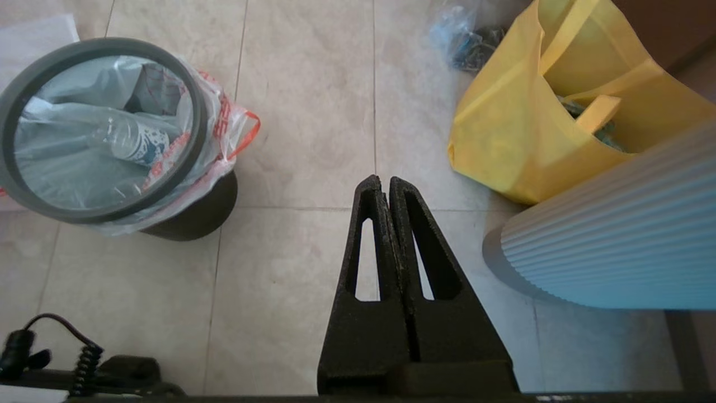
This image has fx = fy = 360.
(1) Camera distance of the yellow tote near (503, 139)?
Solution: Somewhere near 616 millimeters.
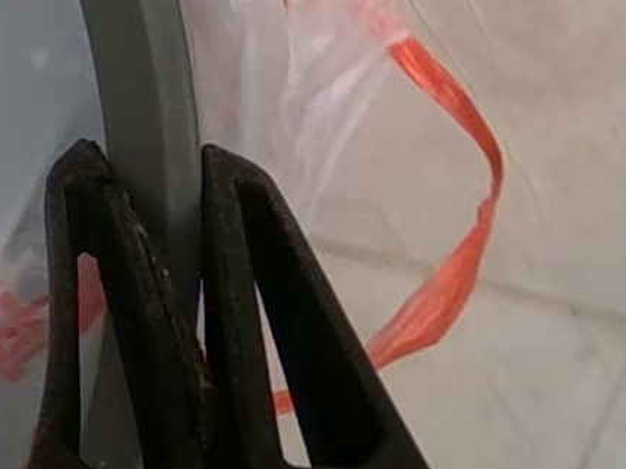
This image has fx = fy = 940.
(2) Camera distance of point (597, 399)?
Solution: Somewhere near 474 millimeters.
